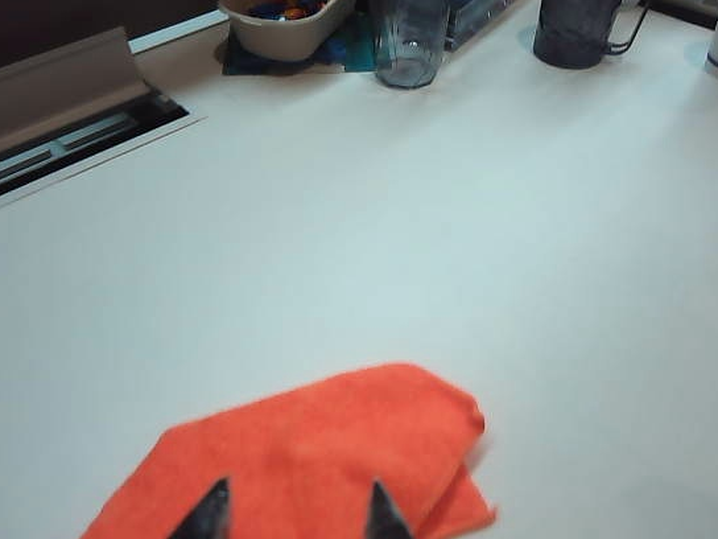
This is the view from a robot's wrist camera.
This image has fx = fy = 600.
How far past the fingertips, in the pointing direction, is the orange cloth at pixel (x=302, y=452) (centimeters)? 16.1
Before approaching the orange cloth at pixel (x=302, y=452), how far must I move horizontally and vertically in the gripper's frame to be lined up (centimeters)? 2.0 to the left, 15.7 down
